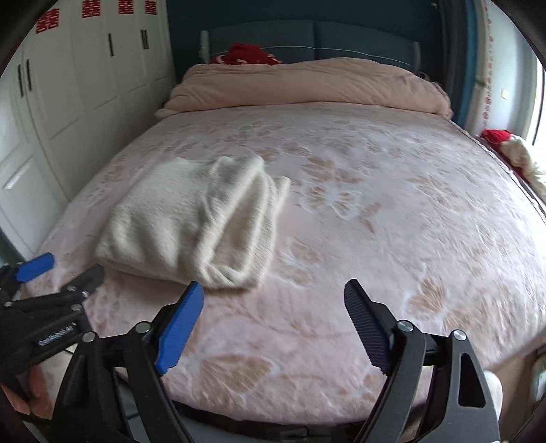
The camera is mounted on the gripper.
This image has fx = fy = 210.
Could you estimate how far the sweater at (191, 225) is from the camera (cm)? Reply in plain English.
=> Its depth is about 24.1 cm.
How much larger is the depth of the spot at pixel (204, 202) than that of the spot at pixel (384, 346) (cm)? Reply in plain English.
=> 19.5 cm more distance.
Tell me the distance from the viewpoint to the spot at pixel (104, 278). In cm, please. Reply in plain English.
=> That's 24.2 cm.
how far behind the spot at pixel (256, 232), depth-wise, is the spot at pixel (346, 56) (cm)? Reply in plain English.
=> Looks like 92.9 cm.
